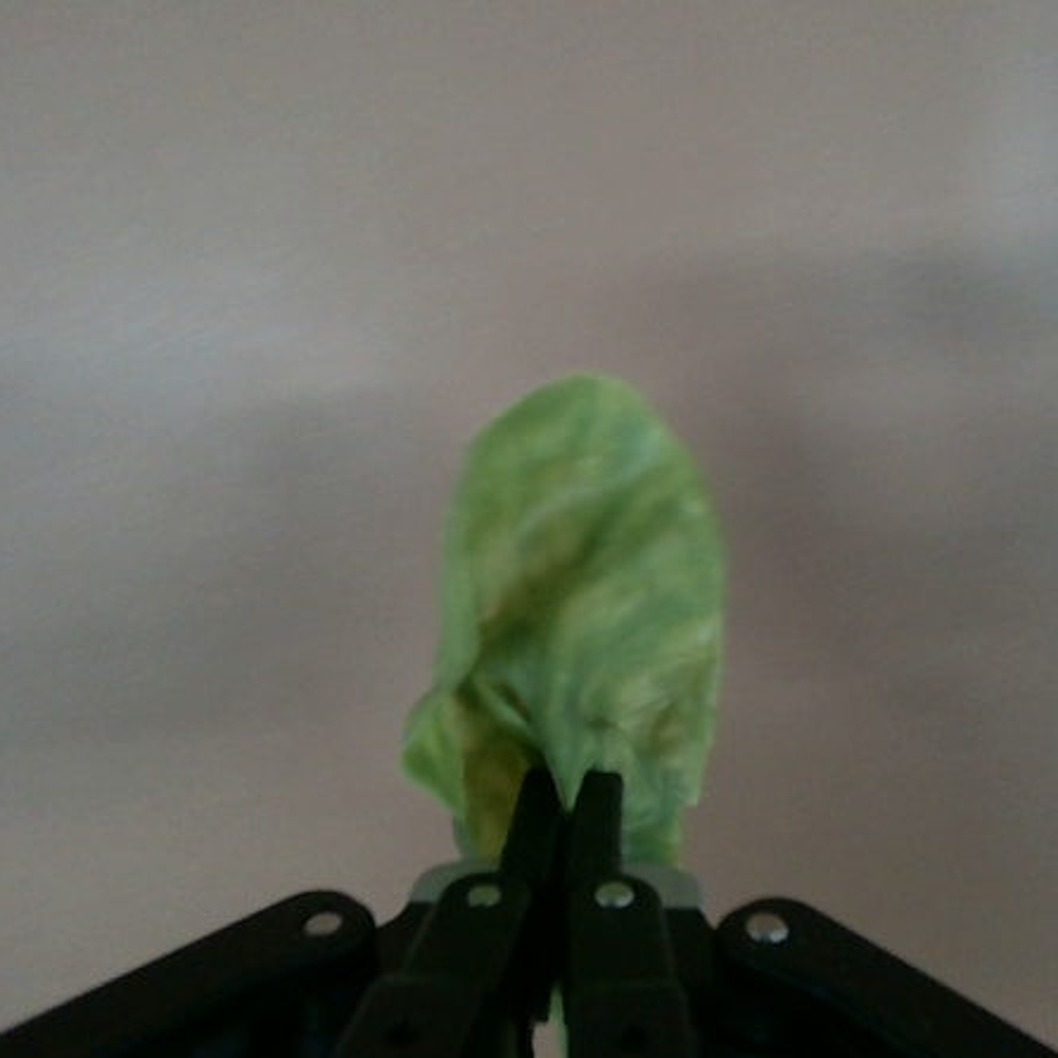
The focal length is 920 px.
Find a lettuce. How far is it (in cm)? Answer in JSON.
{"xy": [582, 542], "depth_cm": 17.8}
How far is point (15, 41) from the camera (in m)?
0.254
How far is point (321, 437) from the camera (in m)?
0.280
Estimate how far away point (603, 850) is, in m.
0.133
